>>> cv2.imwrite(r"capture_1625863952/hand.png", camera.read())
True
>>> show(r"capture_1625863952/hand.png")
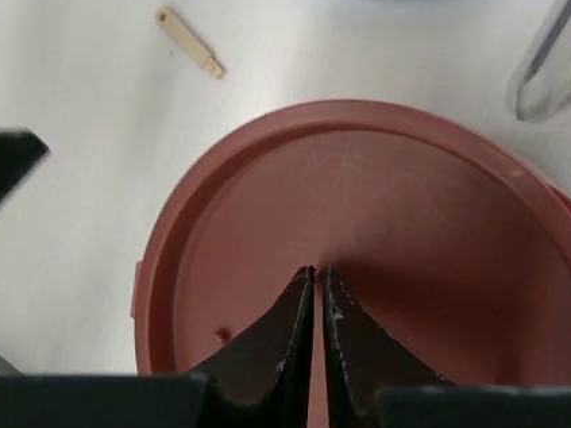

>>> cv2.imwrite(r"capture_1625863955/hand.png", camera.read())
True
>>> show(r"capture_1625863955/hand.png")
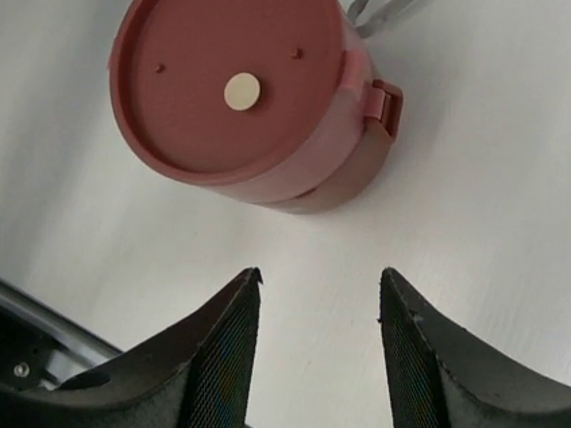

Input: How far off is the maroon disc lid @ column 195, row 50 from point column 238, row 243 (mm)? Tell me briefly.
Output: I'd say 194 mm.
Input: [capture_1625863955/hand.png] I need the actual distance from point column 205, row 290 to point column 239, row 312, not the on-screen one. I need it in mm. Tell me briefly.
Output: 358 mm
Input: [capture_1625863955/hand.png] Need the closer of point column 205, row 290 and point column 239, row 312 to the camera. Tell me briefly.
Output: Point column 239, row 312, by the look of it.
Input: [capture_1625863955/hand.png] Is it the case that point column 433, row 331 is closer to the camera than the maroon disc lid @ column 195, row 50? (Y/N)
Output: Y
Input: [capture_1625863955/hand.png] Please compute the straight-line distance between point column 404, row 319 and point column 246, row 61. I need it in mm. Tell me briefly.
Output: Estimated: 223 mm.
